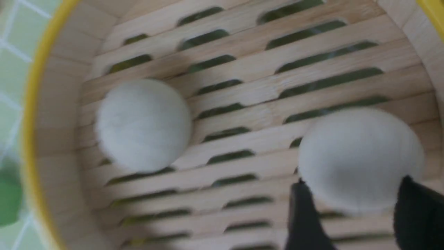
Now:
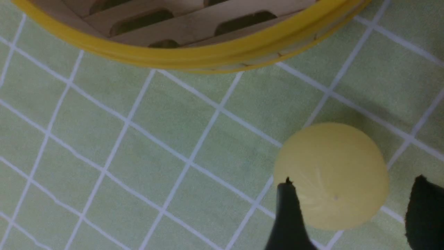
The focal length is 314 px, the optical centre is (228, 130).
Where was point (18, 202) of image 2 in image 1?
out of view
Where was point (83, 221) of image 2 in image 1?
out of view
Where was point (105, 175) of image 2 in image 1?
out of view
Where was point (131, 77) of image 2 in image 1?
out of view
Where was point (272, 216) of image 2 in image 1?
out of view
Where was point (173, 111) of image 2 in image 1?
out of view
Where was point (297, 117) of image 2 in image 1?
out of view
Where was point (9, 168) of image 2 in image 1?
out of view
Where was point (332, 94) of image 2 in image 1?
out of view
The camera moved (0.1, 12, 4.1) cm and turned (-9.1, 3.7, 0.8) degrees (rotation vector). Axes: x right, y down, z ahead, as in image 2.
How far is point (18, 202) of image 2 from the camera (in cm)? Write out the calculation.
Same point in image 1: out of view, so can't triangulate
Estimated depth ≈ 23.3 cm
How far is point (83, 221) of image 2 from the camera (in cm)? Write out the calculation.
Same point in image 1: out of view, so can't triangulate
Estimated depth ≈ 22.0 cm
